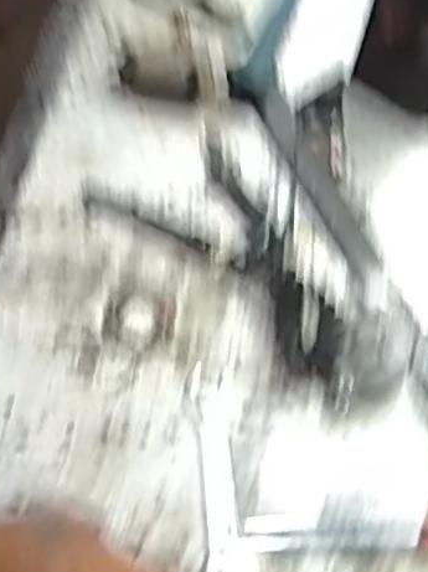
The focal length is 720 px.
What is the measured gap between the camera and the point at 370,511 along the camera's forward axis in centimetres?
52.6

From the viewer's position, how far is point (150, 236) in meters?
0.631

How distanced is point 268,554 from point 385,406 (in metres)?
0.141

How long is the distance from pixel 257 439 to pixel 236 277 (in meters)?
0.139

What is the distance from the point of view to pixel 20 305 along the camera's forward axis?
1.964 feet

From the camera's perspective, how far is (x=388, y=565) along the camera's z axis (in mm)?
513

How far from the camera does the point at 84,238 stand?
0.632 metres

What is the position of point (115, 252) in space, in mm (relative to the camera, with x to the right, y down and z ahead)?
(-83, -28, 620)

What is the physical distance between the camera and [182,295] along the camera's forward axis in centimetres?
60.7

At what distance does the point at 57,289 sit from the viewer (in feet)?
1.992

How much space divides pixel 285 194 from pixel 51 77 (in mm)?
266

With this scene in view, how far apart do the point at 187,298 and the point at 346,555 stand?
235 mm

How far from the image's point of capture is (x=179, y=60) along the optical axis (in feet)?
2.231

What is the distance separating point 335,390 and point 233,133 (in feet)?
0.872

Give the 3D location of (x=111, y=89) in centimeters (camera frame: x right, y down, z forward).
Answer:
(-10.0, -19.2, 71.1)

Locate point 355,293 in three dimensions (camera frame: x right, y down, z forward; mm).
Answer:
(117, 6, 593)

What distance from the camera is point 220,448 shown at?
21.54 inches

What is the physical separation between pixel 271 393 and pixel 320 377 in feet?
0.135
